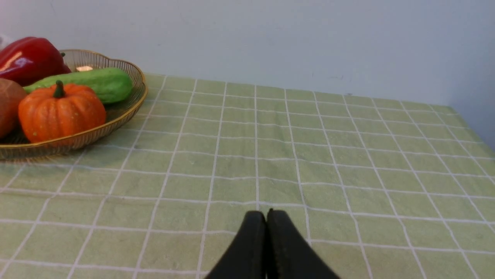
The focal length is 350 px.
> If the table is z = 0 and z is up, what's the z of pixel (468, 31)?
128 millimetres
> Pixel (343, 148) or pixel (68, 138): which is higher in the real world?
Pixel (68, 138)
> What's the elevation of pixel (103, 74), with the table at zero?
46 millimetres
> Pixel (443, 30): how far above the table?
125 millimetres
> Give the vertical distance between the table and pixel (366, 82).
26 millimetres
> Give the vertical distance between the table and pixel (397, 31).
114 millimetres
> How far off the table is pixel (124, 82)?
36 millimetres
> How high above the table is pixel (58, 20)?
67 millimetres
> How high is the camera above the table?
248 millimetres
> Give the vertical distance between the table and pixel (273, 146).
0 millimetres
